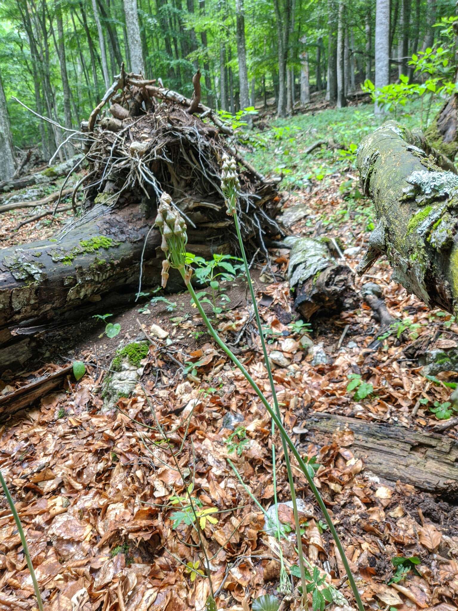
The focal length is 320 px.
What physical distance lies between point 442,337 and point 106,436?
9.50 feet

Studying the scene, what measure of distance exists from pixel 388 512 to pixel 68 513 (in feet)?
6.67

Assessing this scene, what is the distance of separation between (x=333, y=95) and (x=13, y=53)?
1727 centimetres

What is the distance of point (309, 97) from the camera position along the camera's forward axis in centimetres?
2109

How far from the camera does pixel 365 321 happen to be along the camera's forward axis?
3326 millimetres

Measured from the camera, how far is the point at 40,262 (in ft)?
10.9

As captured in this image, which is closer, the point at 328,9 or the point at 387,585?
the point at 387,585

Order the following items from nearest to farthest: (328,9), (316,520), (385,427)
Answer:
1. (316,520)
2. (385,427)
3. (328,9)

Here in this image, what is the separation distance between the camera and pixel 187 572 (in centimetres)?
176

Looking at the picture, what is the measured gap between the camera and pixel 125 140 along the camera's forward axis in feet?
14.7

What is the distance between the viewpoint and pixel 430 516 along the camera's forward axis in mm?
1805

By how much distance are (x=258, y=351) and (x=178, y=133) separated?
2931 millimetres

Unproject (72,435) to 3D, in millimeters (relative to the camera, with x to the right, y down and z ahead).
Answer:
(-1343, 1113, 2750)

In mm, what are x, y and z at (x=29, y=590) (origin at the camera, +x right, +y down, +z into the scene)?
(-1091, 1562, 1759)

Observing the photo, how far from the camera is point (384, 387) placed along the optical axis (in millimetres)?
2578

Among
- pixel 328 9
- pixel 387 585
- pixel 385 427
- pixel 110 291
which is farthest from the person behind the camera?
pixel 328 9

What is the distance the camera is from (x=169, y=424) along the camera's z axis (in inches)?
103

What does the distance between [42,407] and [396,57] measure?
23491 millimetres

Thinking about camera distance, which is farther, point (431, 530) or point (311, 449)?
point (311, 449)

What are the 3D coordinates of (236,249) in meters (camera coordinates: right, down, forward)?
(0.11, -0.82, 4.72)

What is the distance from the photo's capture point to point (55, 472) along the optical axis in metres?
2.45

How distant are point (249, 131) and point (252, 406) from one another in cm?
1264

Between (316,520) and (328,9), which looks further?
(328,9)
